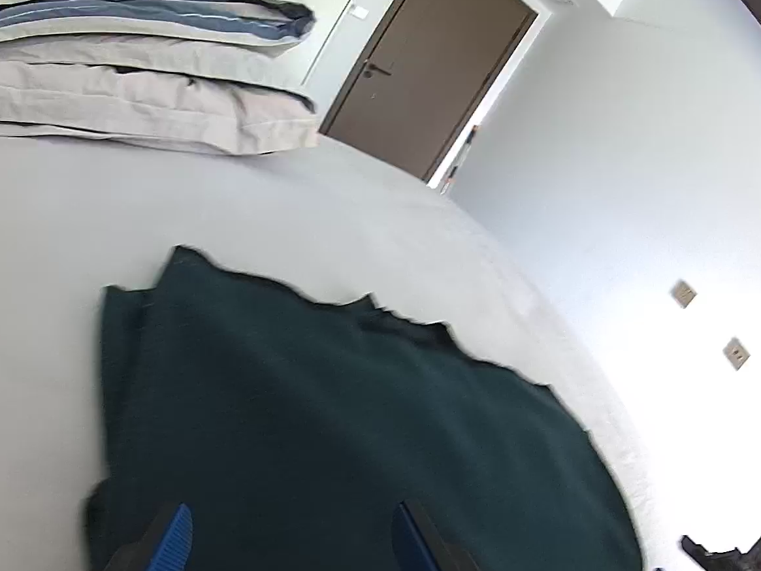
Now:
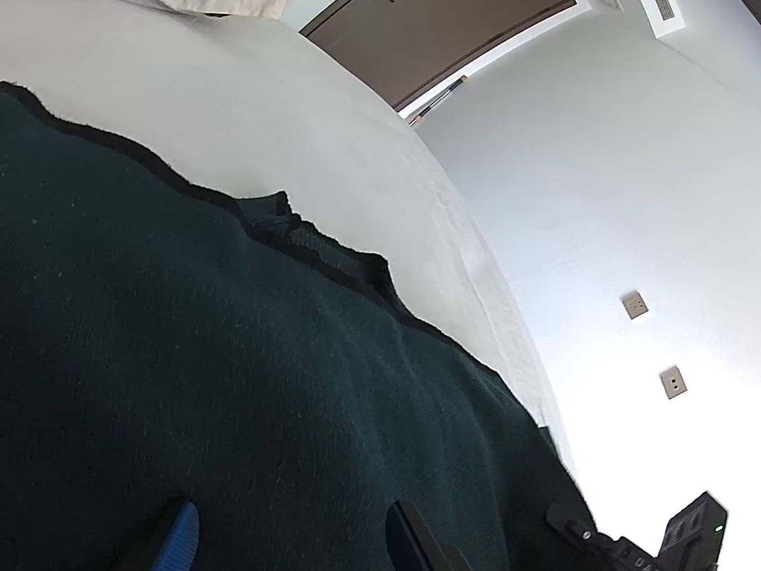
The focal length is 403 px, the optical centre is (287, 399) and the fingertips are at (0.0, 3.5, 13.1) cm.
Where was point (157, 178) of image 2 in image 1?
[296, 301]
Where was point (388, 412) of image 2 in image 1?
[473, 420]
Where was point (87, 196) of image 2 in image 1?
[268, 317]
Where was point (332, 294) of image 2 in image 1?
[418, 353]
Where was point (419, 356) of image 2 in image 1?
[486, 384]
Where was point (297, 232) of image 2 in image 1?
[385, 320]
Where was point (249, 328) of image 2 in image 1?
[379, 382]
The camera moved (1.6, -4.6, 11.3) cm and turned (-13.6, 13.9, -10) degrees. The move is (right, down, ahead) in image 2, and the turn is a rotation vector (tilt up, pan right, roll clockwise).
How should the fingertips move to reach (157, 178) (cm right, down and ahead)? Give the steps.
Match in image 1: (296, 301)
Lens distortion: too large to triangulate
Depth ~ 15.8 cm
Right of the camera ~ -6.0 cm
Down from the camera ~ -10.2 cm
From the fingertips = (right, down, depth) - fingertips = (-6.0, -10.2, 15.8) - (0.0, 3.5, 13.1) = (-6.0, -13.7, 2.7) cm
Between the fingers? no
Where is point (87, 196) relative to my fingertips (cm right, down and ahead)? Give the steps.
Match in image 1: (268, 317)
Lens distortion: too large to triangulate
Depth ~ 12.7 cm
Right of the camera ~ -7.7 cm
Down from the camera ~ -7.8 cm
From the fingertips = (right, down, depth) - fingertips = (-7.7, -7.8, 12.7) - (0.0, 3.5, 13.1) = (-7.7, -11.3, -0.4) cm
Between the fingers? no
